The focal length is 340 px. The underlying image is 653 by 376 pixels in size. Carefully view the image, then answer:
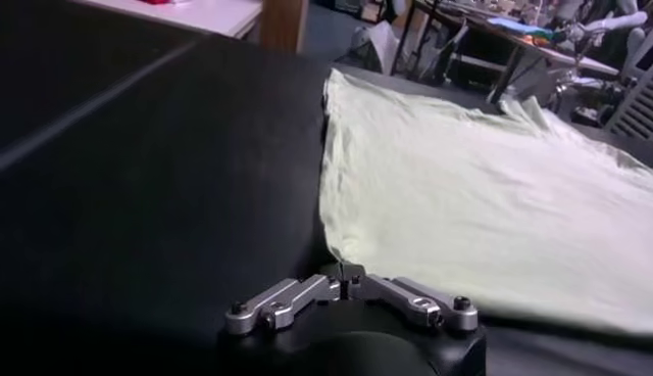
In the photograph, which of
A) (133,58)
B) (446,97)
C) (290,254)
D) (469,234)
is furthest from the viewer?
(446,97)

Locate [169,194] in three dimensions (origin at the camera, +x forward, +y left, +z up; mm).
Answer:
(270, 127, -4)

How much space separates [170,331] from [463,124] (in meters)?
0.50

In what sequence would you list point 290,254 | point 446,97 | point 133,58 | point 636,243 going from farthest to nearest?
point 446,97, point 133,58, point 636,243, point 290,254

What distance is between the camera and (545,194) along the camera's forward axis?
406mm

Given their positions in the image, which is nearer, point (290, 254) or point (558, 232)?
point (290, 254)

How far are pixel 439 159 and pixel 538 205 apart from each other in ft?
0.40

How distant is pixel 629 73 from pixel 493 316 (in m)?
2.11

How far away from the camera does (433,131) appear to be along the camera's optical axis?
1.597 ft

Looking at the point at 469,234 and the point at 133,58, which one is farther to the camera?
the point at 133,58

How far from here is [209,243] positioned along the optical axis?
9.50 inches

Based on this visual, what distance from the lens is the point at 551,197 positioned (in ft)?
1.32

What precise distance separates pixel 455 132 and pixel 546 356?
342 mm

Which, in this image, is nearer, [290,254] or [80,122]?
[290,254]

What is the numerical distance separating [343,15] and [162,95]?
5.84 metres

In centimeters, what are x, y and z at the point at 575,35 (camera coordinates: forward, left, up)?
(220.3, -165.3, 102.1)

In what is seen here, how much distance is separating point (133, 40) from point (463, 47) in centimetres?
398.5

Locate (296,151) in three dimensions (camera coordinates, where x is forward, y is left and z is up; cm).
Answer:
(36.5, 3.4, 4.1)

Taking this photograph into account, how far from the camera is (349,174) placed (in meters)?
0.35

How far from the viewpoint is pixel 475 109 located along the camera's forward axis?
23.71 inches

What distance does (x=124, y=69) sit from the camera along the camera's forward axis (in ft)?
1.40

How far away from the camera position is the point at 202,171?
0.995 feet

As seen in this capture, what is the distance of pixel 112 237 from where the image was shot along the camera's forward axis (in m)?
0.23
